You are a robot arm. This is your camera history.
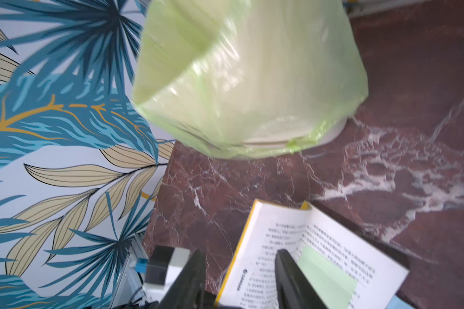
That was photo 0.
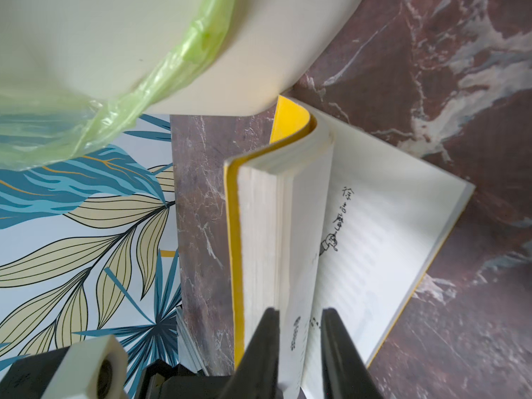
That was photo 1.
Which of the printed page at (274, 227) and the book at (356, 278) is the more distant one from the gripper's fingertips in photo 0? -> The book
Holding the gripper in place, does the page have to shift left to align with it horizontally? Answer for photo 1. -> Yes
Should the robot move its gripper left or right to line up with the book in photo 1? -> Right
